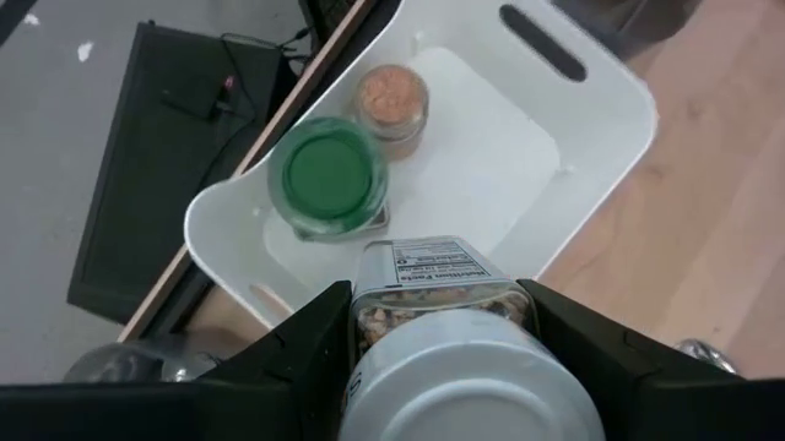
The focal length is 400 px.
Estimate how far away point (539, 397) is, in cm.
6.1
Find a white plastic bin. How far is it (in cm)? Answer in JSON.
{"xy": [537, 136], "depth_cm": 25.8}
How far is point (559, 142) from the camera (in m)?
0.254
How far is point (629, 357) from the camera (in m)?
0.064
